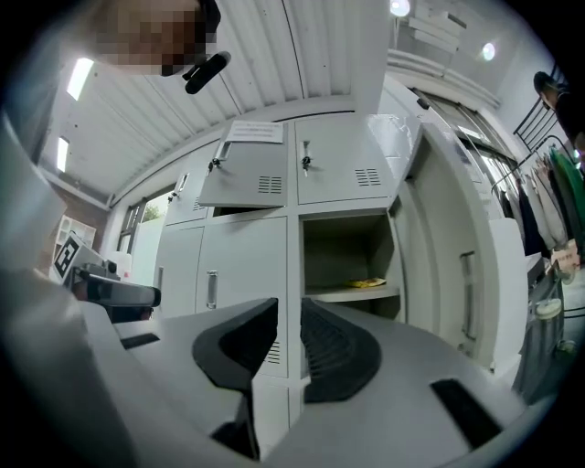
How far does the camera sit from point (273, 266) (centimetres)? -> 33.3
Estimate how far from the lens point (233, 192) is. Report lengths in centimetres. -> 37.0
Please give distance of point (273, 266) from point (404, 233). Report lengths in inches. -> 12.2
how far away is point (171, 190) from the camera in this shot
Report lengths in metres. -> 1.905
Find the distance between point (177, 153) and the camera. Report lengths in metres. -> 1.419
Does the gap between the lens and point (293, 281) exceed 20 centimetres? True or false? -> True
